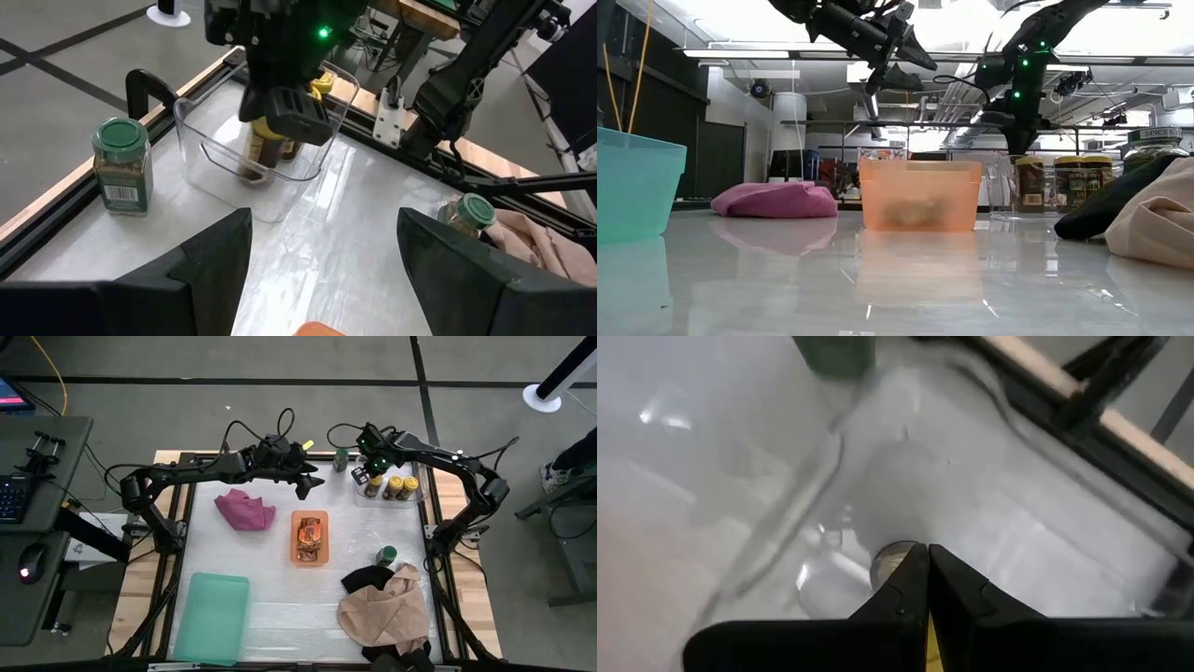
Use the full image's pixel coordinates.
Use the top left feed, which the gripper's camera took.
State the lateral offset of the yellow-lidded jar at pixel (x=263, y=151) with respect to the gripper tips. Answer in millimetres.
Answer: 55 millimetres to the left
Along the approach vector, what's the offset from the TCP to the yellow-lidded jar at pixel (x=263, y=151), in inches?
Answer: 9.8 inches
